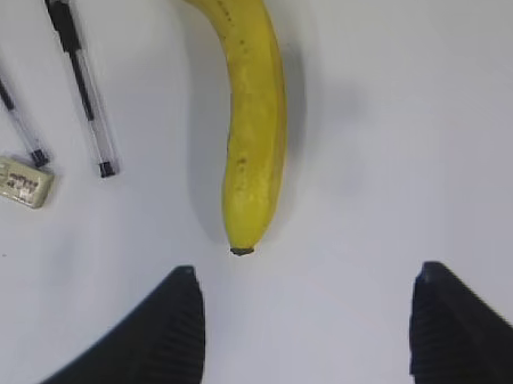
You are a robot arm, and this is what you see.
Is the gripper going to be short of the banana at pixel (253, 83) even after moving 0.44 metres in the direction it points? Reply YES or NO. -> NO
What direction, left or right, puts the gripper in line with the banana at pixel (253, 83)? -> Left
